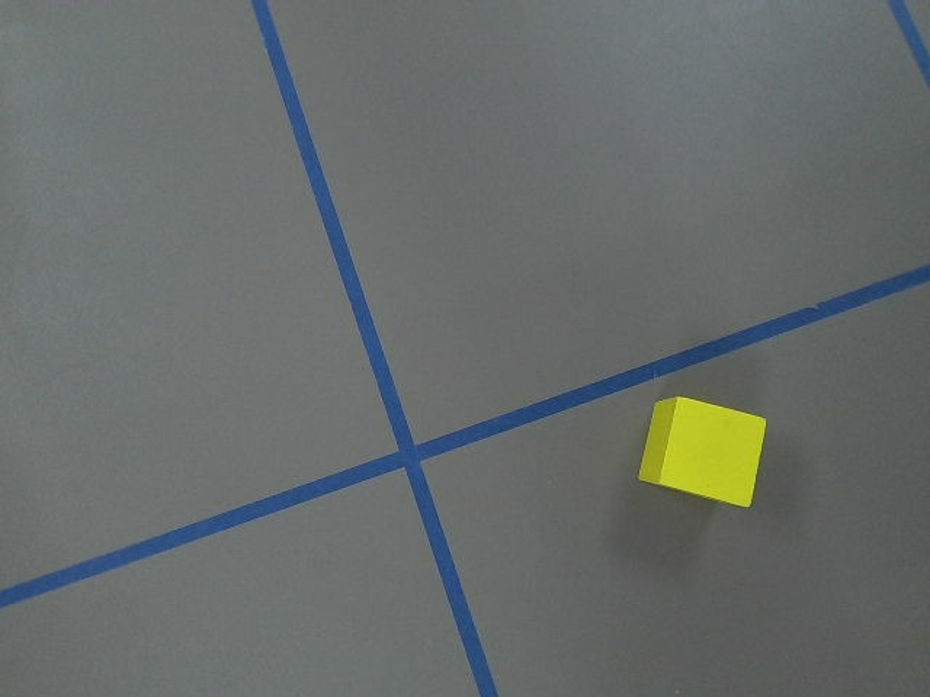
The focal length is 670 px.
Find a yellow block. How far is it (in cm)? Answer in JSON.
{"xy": [702, 446], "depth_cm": 36.5}
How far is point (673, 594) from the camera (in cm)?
40.4
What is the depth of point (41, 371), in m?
0.429
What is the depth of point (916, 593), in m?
0.401
